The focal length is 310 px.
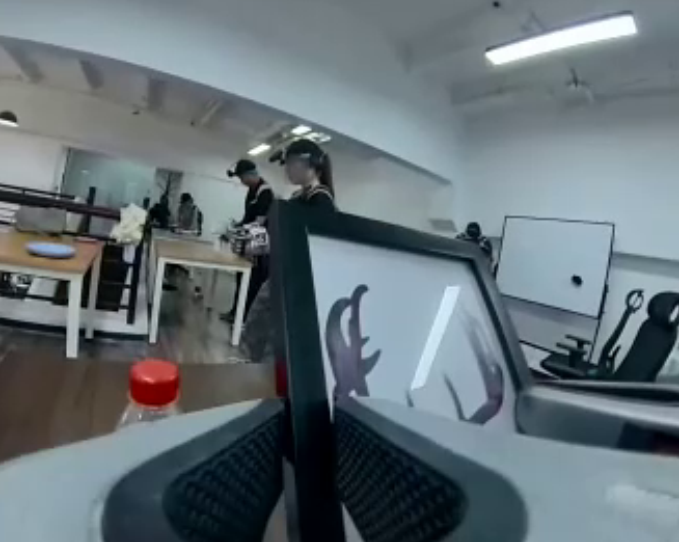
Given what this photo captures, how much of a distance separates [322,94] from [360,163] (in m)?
2.435

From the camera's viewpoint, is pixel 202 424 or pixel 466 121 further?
pixel 466 121

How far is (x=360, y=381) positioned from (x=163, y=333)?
277.7 cm

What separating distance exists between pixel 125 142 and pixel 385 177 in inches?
158.11

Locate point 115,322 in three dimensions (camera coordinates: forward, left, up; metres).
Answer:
(2.161, 1.785, -0.448)

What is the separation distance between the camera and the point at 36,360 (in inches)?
17.03

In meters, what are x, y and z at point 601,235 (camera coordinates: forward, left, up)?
(2.570, -2.522, 0.294)

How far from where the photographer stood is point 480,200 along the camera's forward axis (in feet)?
11.948

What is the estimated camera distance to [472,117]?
12.327ft

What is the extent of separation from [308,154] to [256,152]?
12.364 ft

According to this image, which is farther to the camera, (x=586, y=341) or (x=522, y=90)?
(x=522, y=90)

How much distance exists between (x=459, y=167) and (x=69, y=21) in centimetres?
434.7

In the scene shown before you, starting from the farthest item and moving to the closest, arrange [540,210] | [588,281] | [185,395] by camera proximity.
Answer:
[540,210]
[588,281]
[185,395]

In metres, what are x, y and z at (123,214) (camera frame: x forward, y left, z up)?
(1.963, 1.572, 0.393)

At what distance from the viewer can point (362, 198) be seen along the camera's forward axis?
4.952 m

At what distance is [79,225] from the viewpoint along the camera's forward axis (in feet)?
6.357

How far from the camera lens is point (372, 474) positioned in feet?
0.288

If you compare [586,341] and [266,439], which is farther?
[586,341]

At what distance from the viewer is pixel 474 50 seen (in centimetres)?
269.3

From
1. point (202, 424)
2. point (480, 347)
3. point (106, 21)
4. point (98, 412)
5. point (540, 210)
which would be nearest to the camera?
point (202, 424)

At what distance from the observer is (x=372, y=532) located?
8.5 cm

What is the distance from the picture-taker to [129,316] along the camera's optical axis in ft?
7.274

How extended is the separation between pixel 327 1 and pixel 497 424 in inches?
141.11
